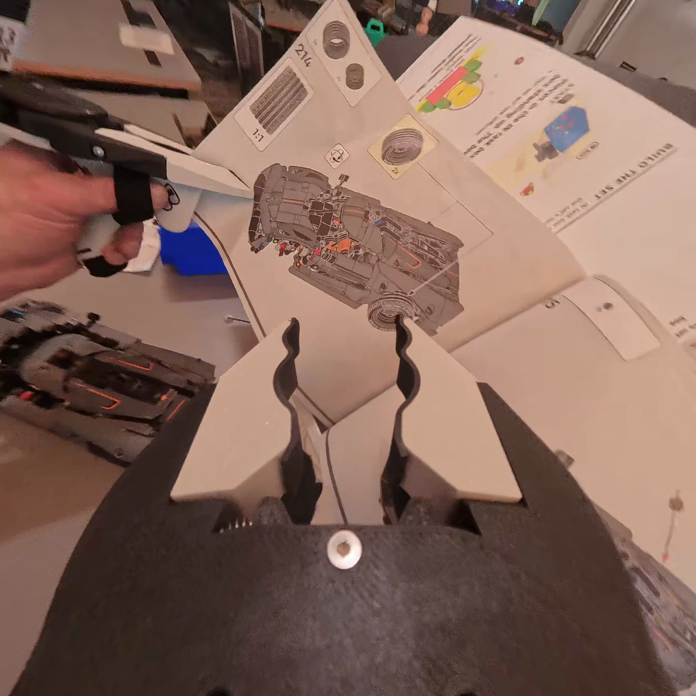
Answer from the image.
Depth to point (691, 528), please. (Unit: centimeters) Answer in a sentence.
The depth of point (691, 528) is 12.9 centimeters.
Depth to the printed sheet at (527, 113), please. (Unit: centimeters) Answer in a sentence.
The depth of the printed sheet at (527, 113) is 21.0 centimeters.
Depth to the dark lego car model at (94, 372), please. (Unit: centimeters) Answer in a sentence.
The depth of the dark lego car model at (94, 372) is 30.3 centimeters.
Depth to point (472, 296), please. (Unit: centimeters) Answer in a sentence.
The depth of point (472, 296) is 18.3 centimeters.
